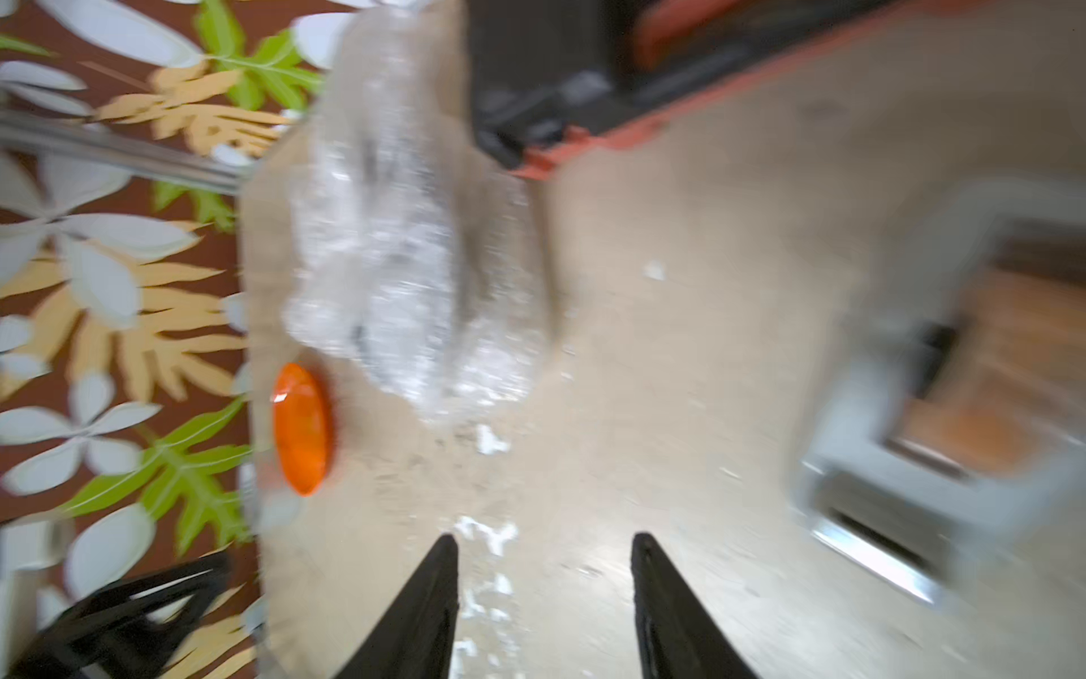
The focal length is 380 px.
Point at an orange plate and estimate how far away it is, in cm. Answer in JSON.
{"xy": [300, 406], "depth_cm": 46.4}
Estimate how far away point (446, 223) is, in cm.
19.6
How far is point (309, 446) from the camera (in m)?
0.46
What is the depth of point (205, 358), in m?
0.63
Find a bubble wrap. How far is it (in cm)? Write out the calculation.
Position in the image: (420, 295)
Edge pixels: (292, 208), (533, 223)
Span in pixels = sqrt((533 - 292)^2 + (223 - 208)^2) = 241 px
True span: about 14.0 cm
Distance from the camera = focal length * true span / span in pixels = 380 * 14.0 / 241 = 22.1 cm
